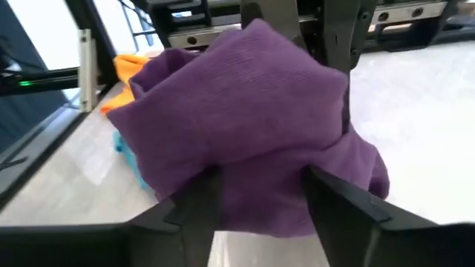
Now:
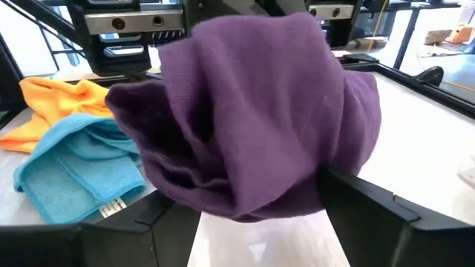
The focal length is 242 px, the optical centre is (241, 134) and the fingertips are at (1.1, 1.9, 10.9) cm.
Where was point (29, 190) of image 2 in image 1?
[126, 150]
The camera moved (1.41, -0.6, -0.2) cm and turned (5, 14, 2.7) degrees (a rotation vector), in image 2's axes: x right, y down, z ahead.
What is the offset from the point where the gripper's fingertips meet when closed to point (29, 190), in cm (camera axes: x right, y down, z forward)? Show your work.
Match in image 1: (126, 150)
Lens distortion: small, but the parallax is too slight for a reliable depth
Depth ≈ 21.4 cm
Right of the camera ≈ -19.1 cm
Down from the camera ≈ 5.1 cm
From the fingertips = (right, down, depth) - fingertips = (-19.1, 5.1, 21.4) - (1.1, 1.9, 10.9) = (-20.2, 3.2, 10.5) cm
Would closing now pinch that exact spot? no
